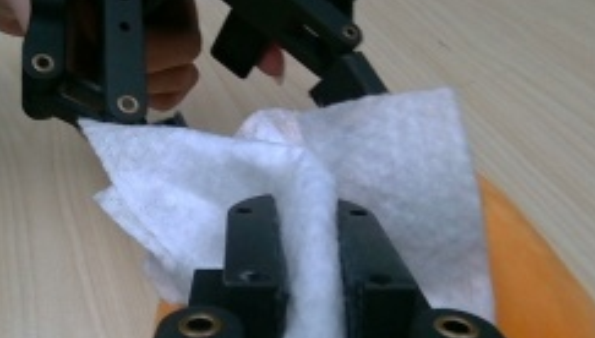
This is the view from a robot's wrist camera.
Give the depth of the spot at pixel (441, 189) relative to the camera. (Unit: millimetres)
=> Approximately 108 mm.
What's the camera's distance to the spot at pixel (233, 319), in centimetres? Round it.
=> Approximately 7 cm.
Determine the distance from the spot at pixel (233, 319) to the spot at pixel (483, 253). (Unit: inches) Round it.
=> Approximately 2 in.
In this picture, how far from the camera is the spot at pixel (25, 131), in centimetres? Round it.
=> Approximately 30 cm.
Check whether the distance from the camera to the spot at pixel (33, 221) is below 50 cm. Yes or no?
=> Yes.
